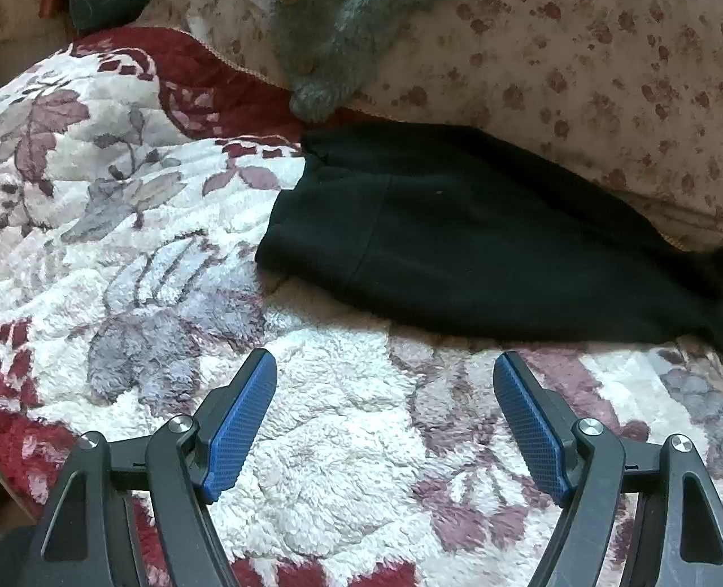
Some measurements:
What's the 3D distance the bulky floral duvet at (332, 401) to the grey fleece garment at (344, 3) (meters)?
About 0.412 m, straight-line.
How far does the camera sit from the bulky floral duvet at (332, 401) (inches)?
About 6.2 in from the camera.
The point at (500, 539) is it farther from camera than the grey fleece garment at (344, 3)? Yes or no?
No.
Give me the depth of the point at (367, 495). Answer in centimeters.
The camera is 13.1 cm from the point at (367, 495).
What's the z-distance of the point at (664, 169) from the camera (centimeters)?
About 28.2 cm.
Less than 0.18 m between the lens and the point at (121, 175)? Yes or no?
No.
